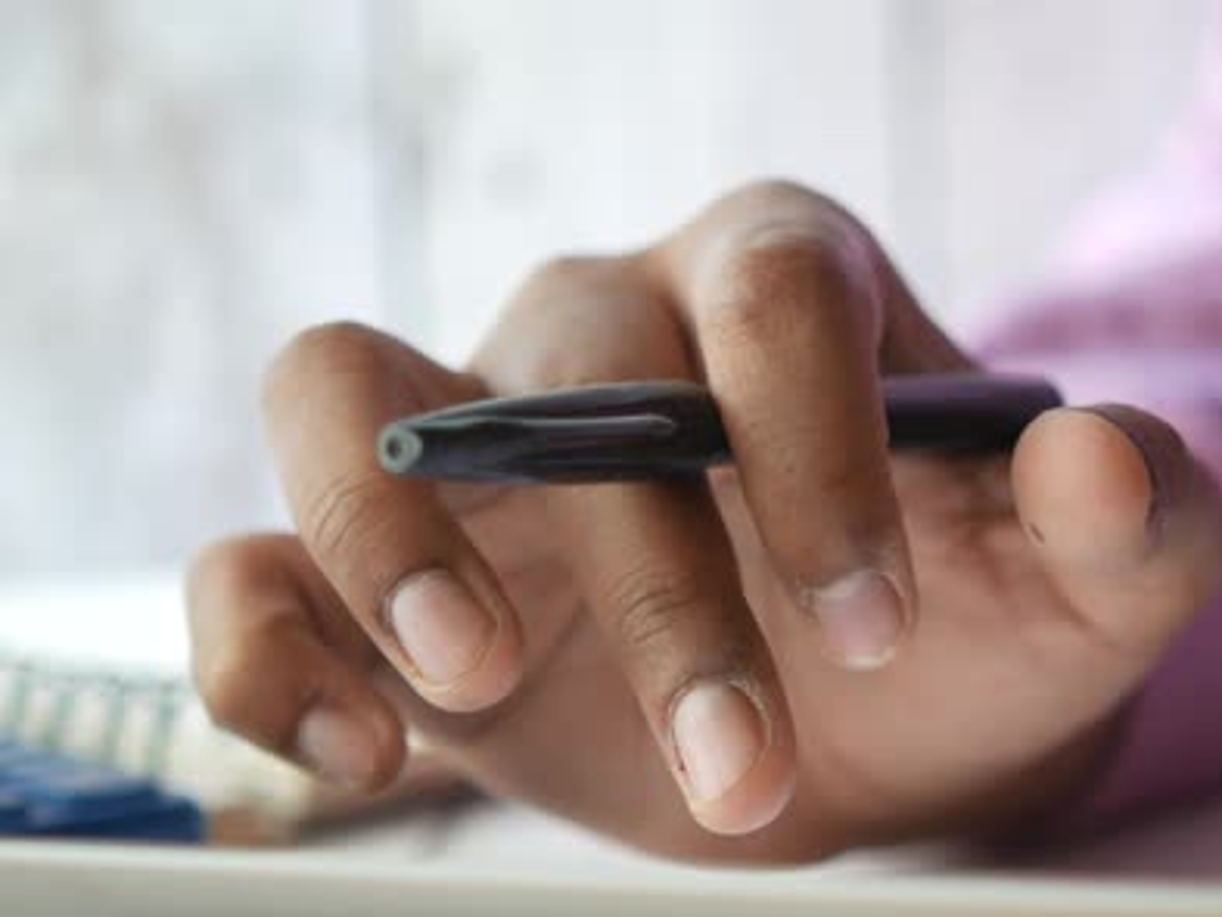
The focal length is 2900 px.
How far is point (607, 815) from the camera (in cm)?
49.1
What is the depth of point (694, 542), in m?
0.428
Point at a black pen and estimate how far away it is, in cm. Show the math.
Pixel: (676, 430)
Opposite edges: (377, 449), (1061, 399)
Span in pixels = √((1061 - 377)² + (449 - 399)²) = 686 px
Physical span ≈ 9.3 cm
Distance from the camera = focal length × physical span / span in pixels = 2900 × 9.3 / 686 = 39.3 cm
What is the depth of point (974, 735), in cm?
50.1
